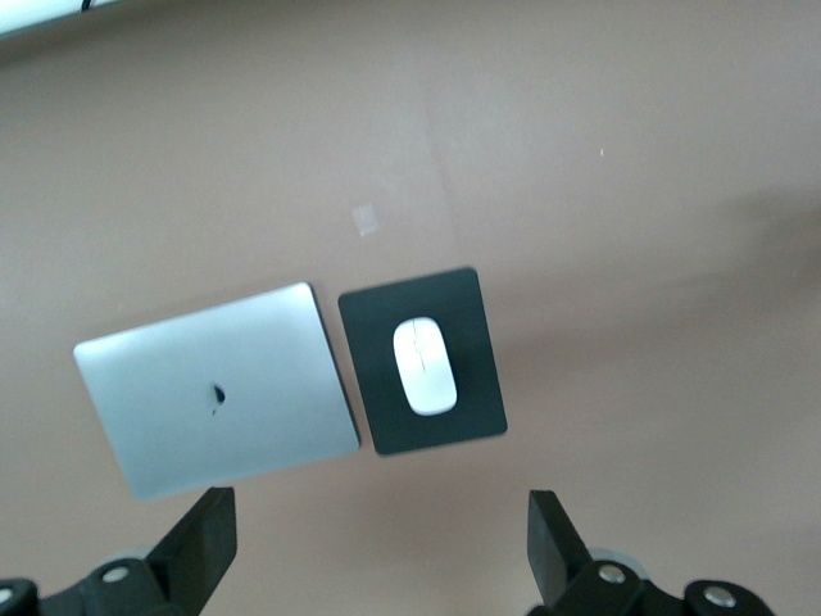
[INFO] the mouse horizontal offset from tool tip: Right: 0.016 metres
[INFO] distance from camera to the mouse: 0.557 metres
